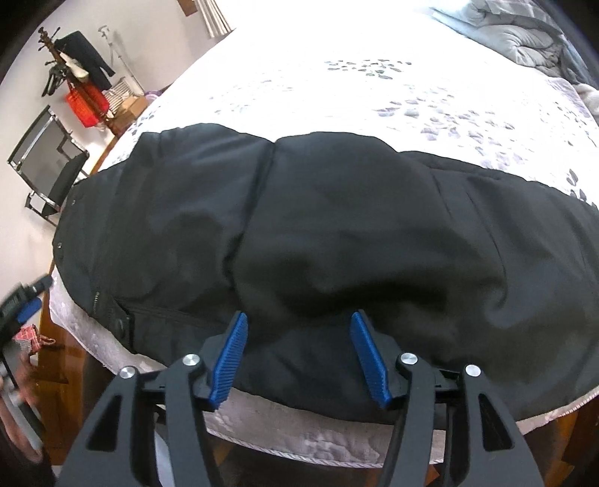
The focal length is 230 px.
Depth estimate for the bed located at (375, 82), please.
=> about 11.2 in
how far away is the point at (393, 157) from the camera in this shot
=> about 5.3 in
What's the range from the camera to the point at (133, 121)?
=> about 56.2 in
At what distance from the camera does the pants located at (336, 231) appear?
=> about 4.9 in
What distance separates the bed located at (375, 82) from the pants located at (336, 231)?
=> about 13.0 in
